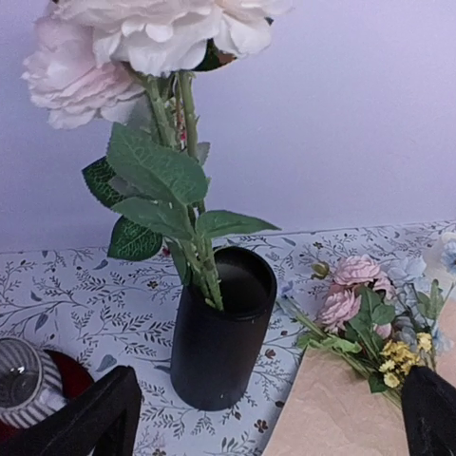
### A robot computes the horizontal offset from the black vase to the green leaf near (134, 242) in image pixels, with x increasing rightward. Is that offset negative or positive?
negative

### Which side edge of the image does the green leaf manage to be nearer to than the black vase, left or right?
left

### If you were moving the red saucer near (77, 379) instead, would you move it left or right, as the camera sees it, to put it dead centre?
right

